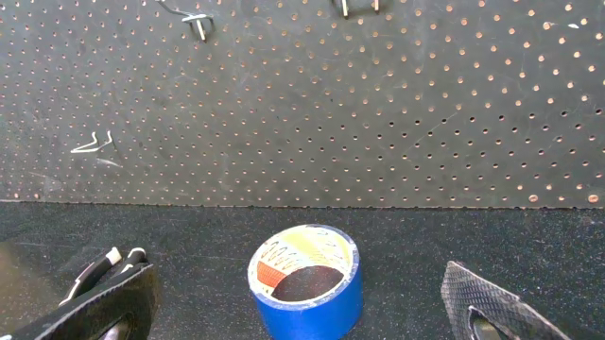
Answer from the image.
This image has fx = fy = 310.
### up or down, gripper frame, gripper line to the blue tape roll located at column 319, row 317, how far
A) up by 122 mm
B) down by 122 mm
B) down by 122 mm

### Along the approach axis only, how far from the fingertips to the blue tape roll located at column 319, row 317?
A) 155 mm
B) 49 mm
C) 72 mm
D) 106 mm
C) 72 mm

### need to line the fingers up with the blue tape roll located at column 319, row 317, which way, left or right?
A) right
B) left
A) right

